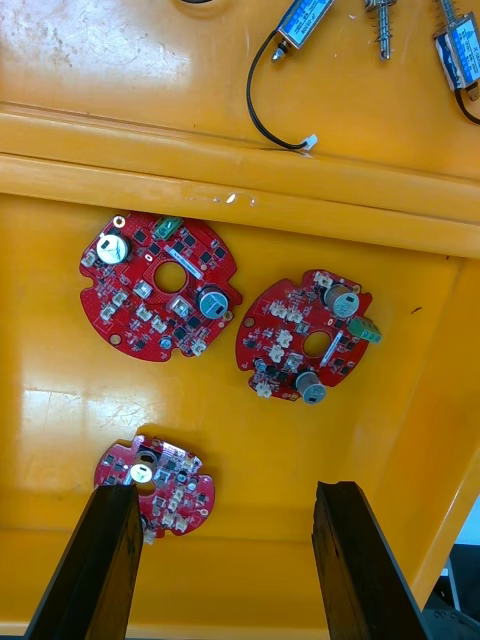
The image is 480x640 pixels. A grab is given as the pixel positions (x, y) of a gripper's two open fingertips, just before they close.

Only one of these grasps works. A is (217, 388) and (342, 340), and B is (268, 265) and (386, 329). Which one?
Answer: B

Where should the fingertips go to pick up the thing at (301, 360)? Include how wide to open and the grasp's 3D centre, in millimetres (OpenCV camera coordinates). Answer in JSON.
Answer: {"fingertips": [[255, 280], [370, 346]], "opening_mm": 90, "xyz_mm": [54, 3, 247]}

